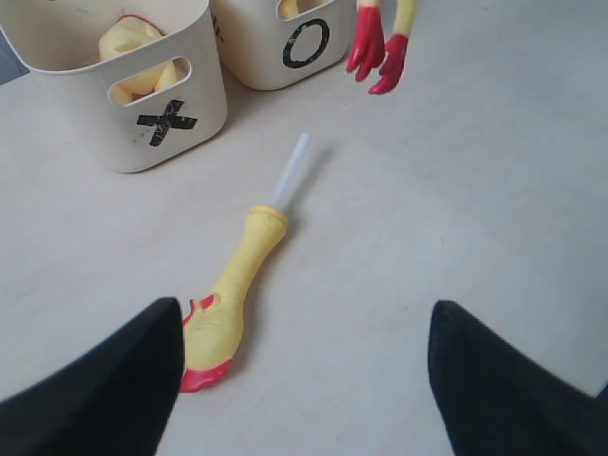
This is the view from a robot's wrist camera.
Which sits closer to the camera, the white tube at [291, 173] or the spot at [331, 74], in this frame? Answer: white tube at [291, 173]
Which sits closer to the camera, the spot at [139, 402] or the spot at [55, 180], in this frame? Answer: spot at [139, 402]
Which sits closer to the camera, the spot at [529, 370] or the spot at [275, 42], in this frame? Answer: spot at [529, 370]
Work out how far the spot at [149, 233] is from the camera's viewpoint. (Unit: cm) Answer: 47
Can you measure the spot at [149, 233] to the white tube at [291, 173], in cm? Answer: 16
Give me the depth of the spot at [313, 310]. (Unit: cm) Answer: 40
